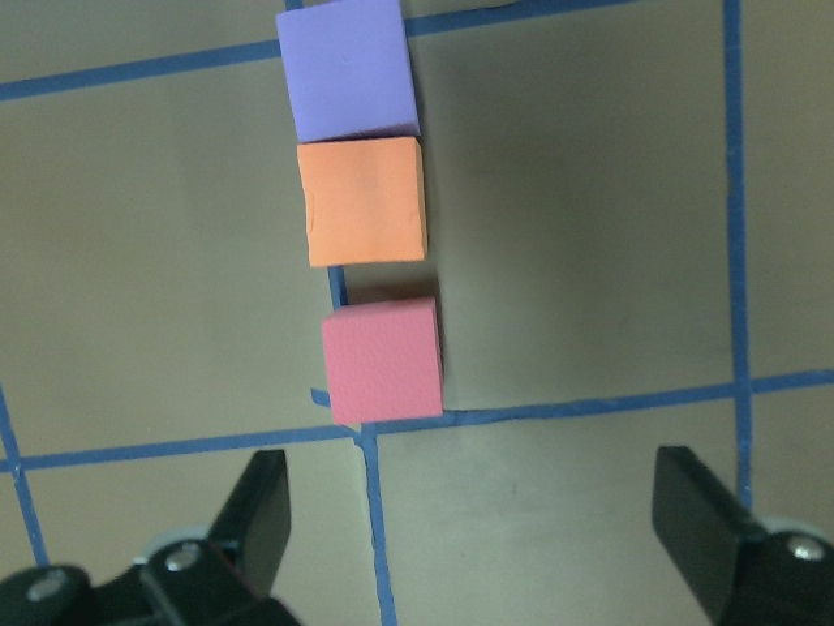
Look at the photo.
Work out how much the end effector should move sideways and vertically to point at the purple block at (343, 48). Reply in plain English. Move 5.5 cm left and 13.2 cm up.
Which way in the onboard image, up or down, gets the tool pointing at the orange block at (362, 185)? Reply in plain English. Should be up.
how far ahead of the gripper tips is the orange block at (362, 185) along its axis
Reply in plain English. 15.8 cm forward.
How far ahead along the tool axis is the purple block at (343, 48) from the TCP? Reply in plain English. I'd say 15.6 cm.
From the wrist camera, does the orange block at (362, 185) show up left or right of the gripper? Reply in plain English. Hmm, left.
